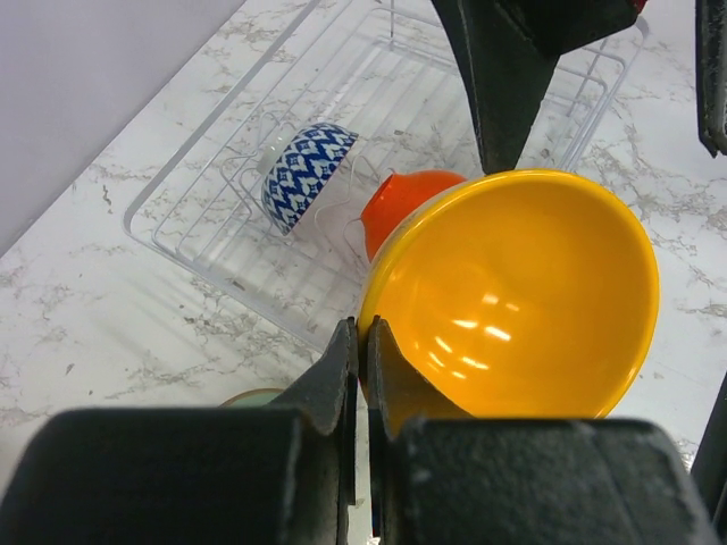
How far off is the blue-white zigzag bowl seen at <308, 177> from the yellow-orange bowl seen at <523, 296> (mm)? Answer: 230 mm
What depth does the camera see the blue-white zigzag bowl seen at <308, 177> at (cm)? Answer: 36 cm
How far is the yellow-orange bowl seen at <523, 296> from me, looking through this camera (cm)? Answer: 18 cm
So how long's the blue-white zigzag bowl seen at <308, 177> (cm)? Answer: 10 cm
